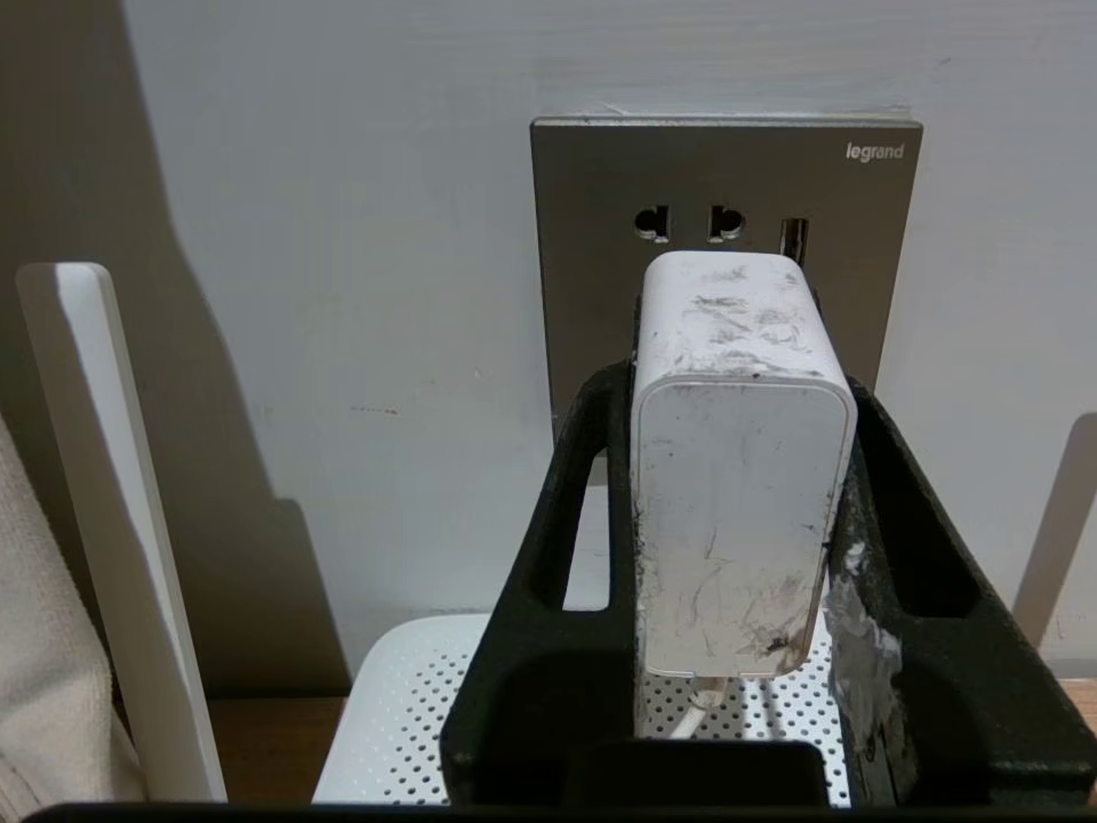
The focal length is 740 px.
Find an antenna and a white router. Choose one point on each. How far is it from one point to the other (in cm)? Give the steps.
Antenna: at (115, 514), depth ≈ 13.8 cm
White router: at (417, 708), depth ≈ 21.0 cm
Offset in the image plane ≈ 7.2 cm
Depth offset = 21.0 - 13.8 = 7.2 cm
Distance = sqrt(offset in the image plane^2 + depth offset^2) = sqrt(7.2^2 + 7.2^2) = 10.2 cm
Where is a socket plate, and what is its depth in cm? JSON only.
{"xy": [601, 228], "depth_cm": 17.0}
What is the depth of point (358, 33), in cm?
15.7
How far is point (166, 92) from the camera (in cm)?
16.2
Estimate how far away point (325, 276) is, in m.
0.183
